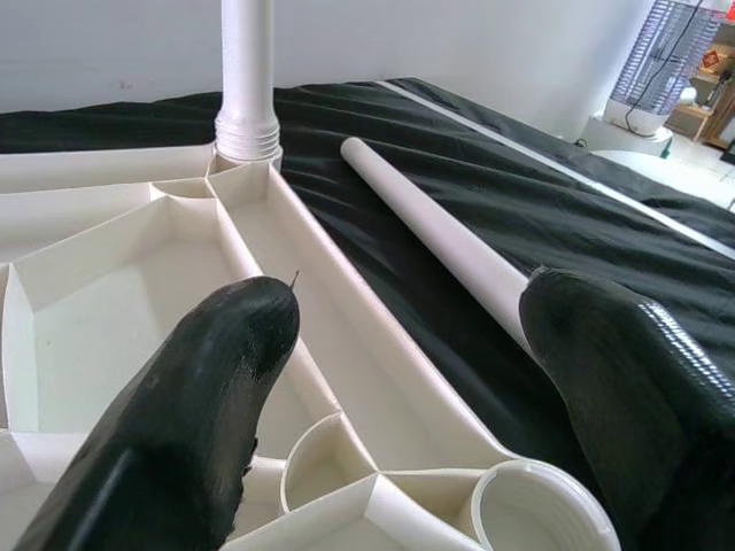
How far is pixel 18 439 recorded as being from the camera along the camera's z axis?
0.655 ft

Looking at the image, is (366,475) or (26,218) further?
(26,218)

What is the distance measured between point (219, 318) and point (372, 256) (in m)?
0.333

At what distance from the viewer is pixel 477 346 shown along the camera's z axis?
1.097 feet

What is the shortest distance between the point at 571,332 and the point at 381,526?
166mm

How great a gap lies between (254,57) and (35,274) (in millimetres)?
215

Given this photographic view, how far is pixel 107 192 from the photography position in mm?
337

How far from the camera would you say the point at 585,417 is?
7.9cm

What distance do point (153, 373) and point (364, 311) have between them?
0.247 metres

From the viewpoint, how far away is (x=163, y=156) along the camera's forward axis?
15.58 inches

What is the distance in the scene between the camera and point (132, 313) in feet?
1.003

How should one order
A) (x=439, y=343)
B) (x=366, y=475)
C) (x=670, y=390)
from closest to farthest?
(x=670, y=390) < (x=366, y=475) < (x=439, y=343)

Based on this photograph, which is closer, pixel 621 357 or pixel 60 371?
pixel 621 357

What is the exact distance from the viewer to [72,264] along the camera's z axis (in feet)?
1.004

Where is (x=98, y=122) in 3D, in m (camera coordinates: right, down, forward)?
(-0.303, -0.173, 0.518)

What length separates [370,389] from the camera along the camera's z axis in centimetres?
28.1

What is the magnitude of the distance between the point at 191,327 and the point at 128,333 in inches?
10.08

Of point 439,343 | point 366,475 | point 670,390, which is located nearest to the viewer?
point 670,390

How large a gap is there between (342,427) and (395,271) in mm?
178

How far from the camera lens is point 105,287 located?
0.318 m

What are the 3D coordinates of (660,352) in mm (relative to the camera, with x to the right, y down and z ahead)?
(40, 10, 65)

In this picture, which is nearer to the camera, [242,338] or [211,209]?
[242,338]

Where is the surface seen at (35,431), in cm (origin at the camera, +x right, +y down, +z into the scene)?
(-16.0, 7.2, 22.3)
